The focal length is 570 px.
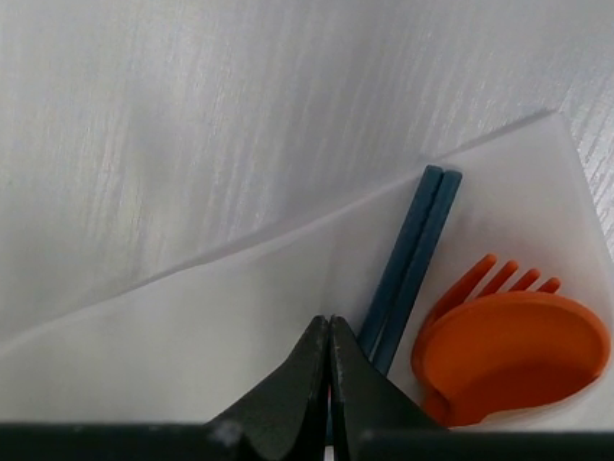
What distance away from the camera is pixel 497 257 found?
0.133 metres

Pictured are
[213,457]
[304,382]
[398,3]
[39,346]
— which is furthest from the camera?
[39,346]

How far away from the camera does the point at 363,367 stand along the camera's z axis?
106 mm

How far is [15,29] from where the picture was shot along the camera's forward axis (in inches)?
5.45

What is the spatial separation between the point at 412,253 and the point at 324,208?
2.4 cm

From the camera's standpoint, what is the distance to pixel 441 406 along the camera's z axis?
0.139 m

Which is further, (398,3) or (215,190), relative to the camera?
(215,190)

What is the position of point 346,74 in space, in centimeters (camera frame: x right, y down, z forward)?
(0.9, -3.4, 12.7)

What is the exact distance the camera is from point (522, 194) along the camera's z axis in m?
0.128

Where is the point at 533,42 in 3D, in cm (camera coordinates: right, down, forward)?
(4.7, -3.9, 11.7)

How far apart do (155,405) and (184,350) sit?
24mm

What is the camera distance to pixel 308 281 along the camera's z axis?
0.146 m

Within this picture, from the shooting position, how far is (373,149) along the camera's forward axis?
13.1cm

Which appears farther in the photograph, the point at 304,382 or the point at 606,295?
the point at 606,295

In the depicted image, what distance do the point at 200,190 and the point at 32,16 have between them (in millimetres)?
55

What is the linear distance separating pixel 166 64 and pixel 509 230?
0.290ft

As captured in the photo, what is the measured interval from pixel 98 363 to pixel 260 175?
79mm

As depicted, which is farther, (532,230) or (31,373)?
(31,373)

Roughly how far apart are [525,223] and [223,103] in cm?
7.6

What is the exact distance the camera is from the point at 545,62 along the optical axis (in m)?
0.118

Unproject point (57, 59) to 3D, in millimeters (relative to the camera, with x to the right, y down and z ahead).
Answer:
(-59, -40, 139)

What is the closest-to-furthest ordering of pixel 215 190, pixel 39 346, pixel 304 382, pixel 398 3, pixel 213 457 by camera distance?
1. pixel 213 457
2. pixel 304 382
3. pixel 398 3
4. pixel 215 190
5. pixel 39 346

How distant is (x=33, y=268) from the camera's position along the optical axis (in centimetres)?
16.2
